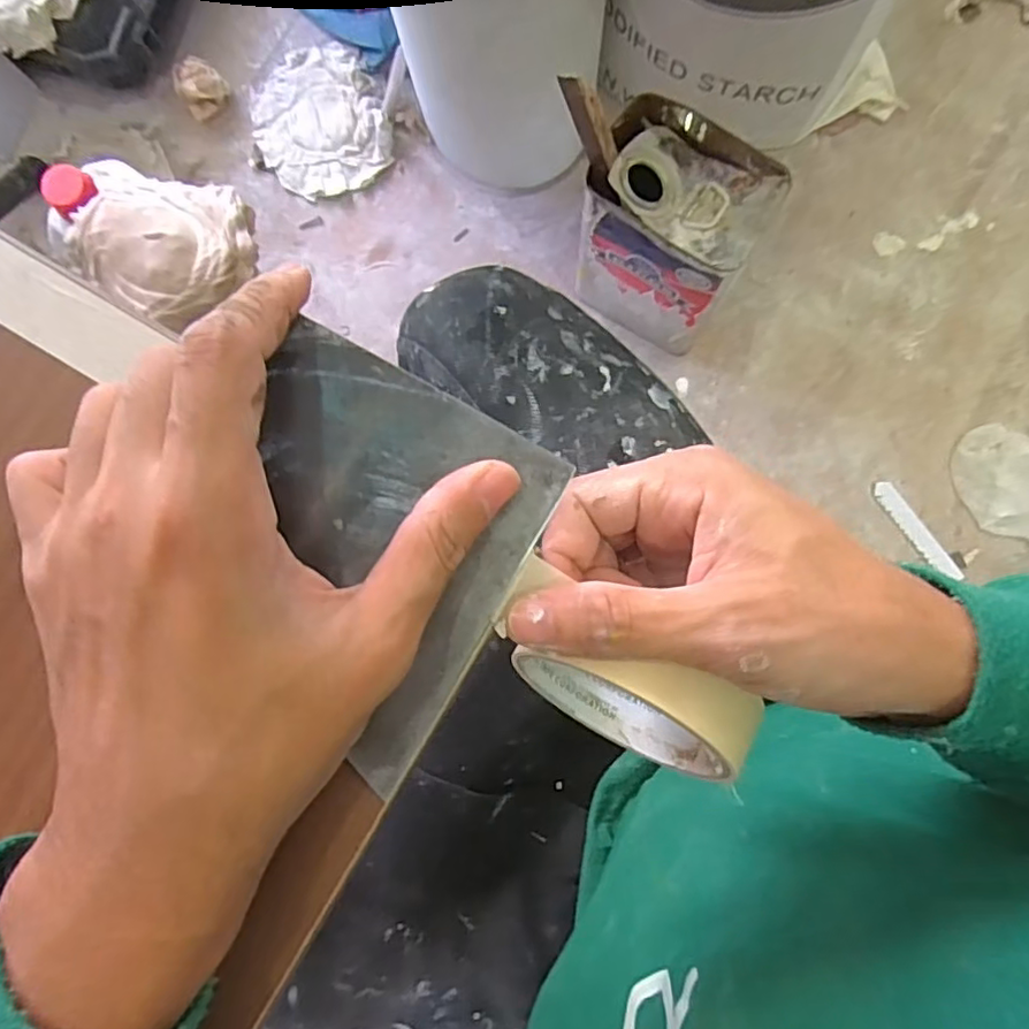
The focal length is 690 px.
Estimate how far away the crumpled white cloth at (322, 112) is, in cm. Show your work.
Edge pixels: (328, 42), (328, 198)
Physical size ~ 19.0 cm
Size in the image = 198 - 42 = 156 px
Depth = focal length * physical size / size in the image = 690 * 19.0 / 156 = 84.0 cm
